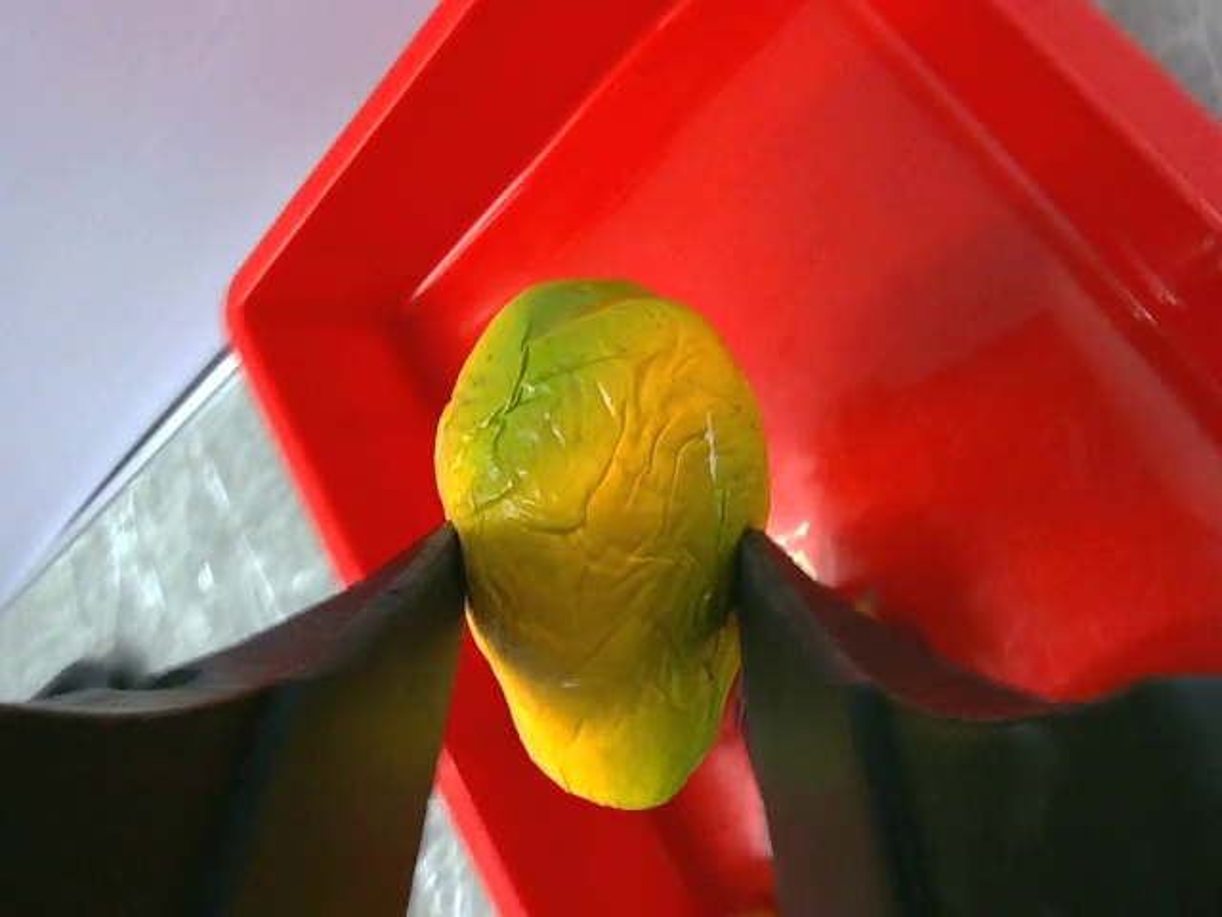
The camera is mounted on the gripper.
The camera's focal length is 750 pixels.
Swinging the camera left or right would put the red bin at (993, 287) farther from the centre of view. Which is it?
left
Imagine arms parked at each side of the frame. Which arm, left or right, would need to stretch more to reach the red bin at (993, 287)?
left
